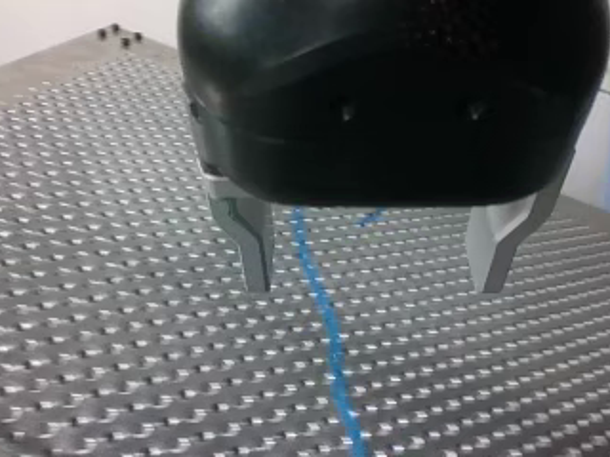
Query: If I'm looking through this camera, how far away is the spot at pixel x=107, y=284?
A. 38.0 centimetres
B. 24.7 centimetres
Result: A
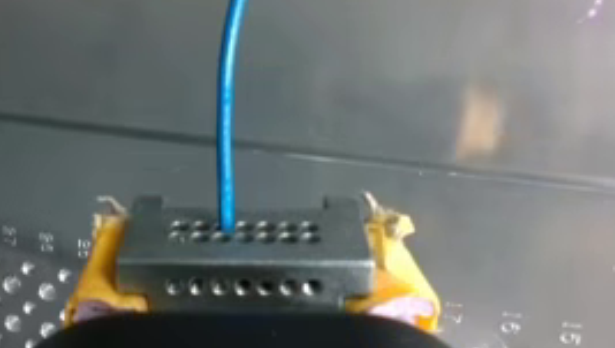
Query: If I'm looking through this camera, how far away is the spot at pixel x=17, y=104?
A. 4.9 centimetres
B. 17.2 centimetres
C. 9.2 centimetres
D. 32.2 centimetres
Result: D
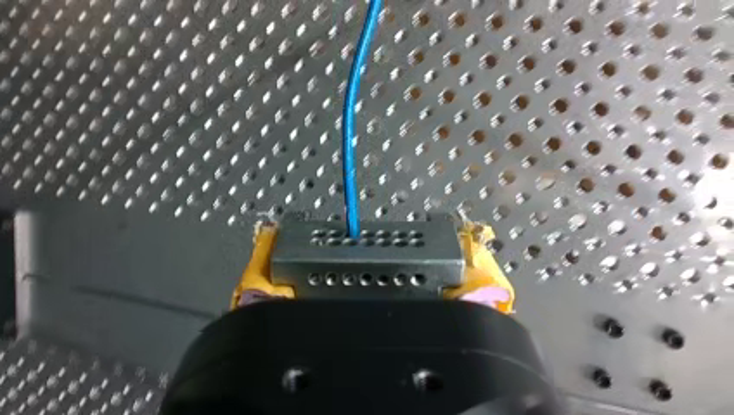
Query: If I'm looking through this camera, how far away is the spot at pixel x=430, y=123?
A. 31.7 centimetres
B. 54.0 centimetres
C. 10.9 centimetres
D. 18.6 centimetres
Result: A
